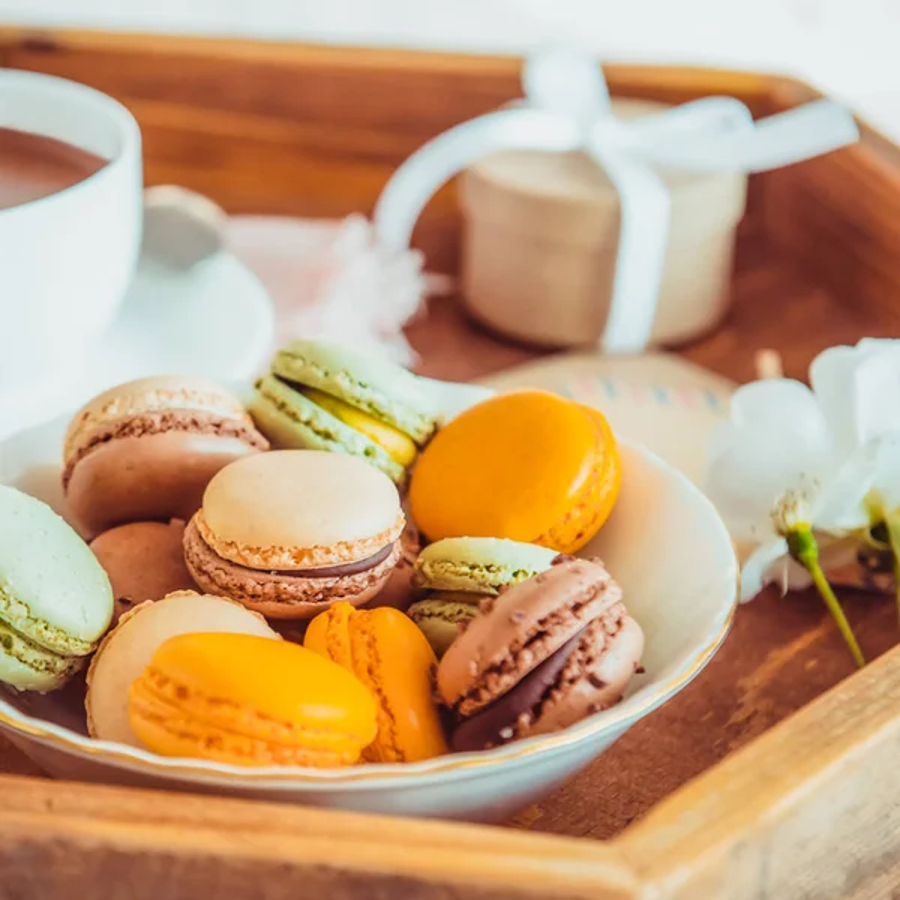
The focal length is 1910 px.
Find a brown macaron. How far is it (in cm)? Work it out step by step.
Position in the image: (152, 450)
Edge pixels: (65, 491), (242, 407)
Apparent size = √((242 − 65)² + (491 − 407)²) = 196 px
Physical size ≈ 4.1 cm
Depth = focal length × physical size ÷ apparent size = 1910 × 4.1 ÷ 196 = 40.0 cm
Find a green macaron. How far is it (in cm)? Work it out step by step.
Position in the image: (344, 405)
Edge pixels: (257, 381), (434, 429)
Apparent size = √((434 − 257)² + (429 − 381)²) = 183 px
Physical size ≈ 4.0 cm
Depth = focal length × physical size ÷ apparent size = 1910 × 4.0 ÷ 183 = 41.7 cm
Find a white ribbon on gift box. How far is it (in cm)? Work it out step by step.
Position in the image: (621, 158)
Edge pixels: (387, 185), (855, 140)
Apparent size = √((855 − 387)² + (185 − 140)²) = 470 px
Physical size ≈ 14.1 cm
Depth = focal length × physical size ÷ apparent size = 1910 × 14.1 ÷ 470 = 57.3 cm
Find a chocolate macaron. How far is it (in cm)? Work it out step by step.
Position in the image: (296, 533)
Edge pixels: (185, 545), (404, 521)
Apparent size = √((404 − 185)² + (545 − 521)²) = 220 px
Physical size ≈ 4.3 cm
Depth = focal length × physical size ÷ apparent size = 1910 × 4.3 ÷ 220 = 37.3 cm
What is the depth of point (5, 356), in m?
0.48
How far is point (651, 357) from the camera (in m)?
0.57
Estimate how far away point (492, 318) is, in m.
0.59
